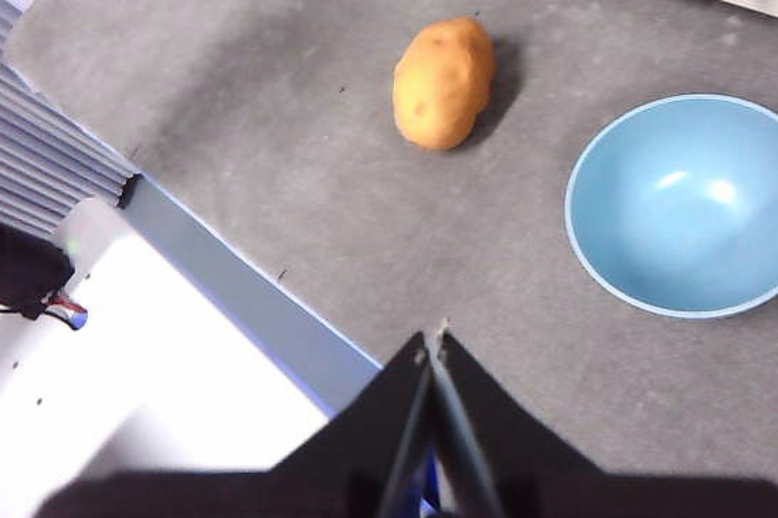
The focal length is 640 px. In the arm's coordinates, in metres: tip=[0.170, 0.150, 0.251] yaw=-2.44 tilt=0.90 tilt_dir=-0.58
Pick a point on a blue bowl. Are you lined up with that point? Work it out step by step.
Blue bowl: at (697, 201)
Where the gripper would land, going straight down: (584, 477)
Gap right in the picture ≈ 0.081 m
Gap up in the picture ≈ 0.147 m
Picture right, in the arm's axes = (cos(yaw), sin(yaw)) = (cos(-2.44), sin(-2.44)) = (-0.764, -0.645)
Picture up, in the arm's axes = (-sin(yaw), cos(yaw)) = (0.645, -0.764)
Move = gap right × picture right + gap up × picture up = 0.081 × (-0.764, -0.645) + 0.147 × (0.645, -0.764) = (0.033, -0.165) m
Target = tip + move = (0.170, 0.150) + (0.033, -0.165) = (0.203, -0.015) m
Length of the move = √(0.033² + (-0.165)²) = 0.168 m
Lined up (within 0.02 m)? 0.168 ≥ 0.02, so no
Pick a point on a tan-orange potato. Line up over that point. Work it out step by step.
Tan-orange potato: at (442, 81)
Where the gripper would land, going straight down: (584, 477)
Gap right in the picture ≈ -0.060 m
Gap up in the picture ≈ 0.238 m
Picture right, in the arm's axes = (cos(yaw), sin(yaw)) = (cos(-2.44), sin(-2.44)) = (-0.764, -0.645)
Picture up, in the arm's axes = (-sin(yaw), cos(yaw)) = (0.645, -0.764)
Move = gap right × picture right + gap up × picture up = -0.060 × (-0.764, -0.645) + 0.238 × (0.645, -0.764) = (0.199, -0.143) m
Target = tip + move = (0.170, 0.150) + (0.199, -0.143) = (0.369, 0.007) m
Length of the move = √(0.199² + (-0.143)²) = 0.245 m
Lined up to begin with (within 0.02 m)? 0.245 ≥ 0.02, so no
